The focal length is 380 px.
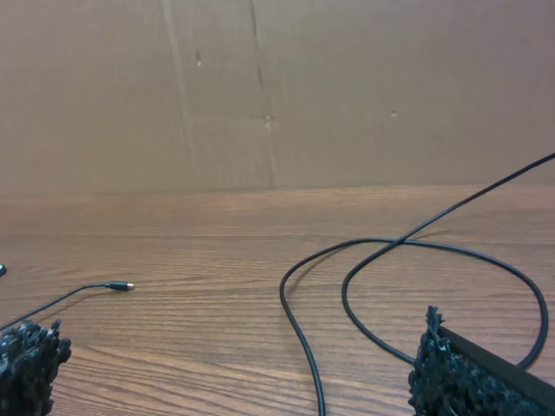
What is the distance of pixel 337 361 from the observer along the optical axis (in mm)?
317

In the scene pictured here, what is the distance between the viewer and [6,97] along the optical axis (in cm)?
69.4

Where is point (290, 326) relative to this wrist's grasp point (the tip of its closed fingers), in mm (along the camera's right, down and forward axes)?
(22, 77, 263)

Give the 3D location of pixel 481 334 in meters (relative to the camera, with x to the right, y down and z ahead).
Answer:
(0.169, 0.106, 0.330)

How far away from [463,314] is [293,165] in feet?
1.17

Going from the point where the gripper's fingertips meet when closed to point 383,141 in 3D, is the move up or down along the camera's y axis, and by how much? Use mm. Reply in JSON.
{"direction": "up", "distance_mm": 136}

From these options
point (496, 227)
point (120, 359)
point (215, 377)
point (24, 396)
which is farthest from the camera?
point (496, 227)

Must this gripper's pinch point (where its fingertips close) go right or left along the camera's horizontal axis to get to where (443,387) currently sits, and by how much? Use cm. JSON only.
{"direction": "right", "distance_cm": 4.7}

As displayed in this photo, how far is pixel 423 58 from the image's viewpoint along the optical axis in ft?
1.74

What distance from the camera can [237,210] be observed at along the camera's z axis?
0.59 metres

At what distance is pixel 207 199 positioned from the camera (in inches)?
25.68

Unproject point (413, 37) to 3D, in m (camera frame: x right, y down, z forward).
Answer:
(0.182, -0.230, 0.523)

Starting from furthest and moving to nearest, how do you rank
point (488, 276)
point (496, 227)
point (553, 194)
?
point (553, 194) → point (496, 227) → point (488, 276)

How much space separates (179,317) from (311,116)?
1.205 ft

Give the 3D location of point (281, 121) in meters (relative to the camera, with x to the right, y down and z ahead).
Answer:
(0.005, -0.139, 0.608)

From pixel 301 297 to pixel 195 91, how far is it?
1.299 ft

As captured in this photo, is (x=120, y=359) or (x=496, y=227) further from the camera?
(x=496, y=227)

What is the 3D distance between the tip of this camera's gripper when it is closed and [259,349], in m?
0.26

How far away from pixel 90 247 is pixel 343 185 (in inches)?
16.17

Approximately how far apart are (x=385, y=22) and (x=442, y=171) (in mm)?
232

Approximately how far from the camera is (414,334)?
1.099ft

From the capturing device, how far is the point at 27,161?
2.463ft

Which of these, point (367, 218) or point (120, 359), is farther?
point (367, 218)

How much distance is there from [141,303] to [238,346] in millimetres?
137

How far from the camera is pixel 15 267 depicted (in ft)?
1.67

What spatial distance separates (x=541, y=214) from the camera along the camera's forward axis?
1.601ft

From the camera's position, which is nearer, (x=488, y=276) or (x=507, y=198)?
(x=488, y=276)
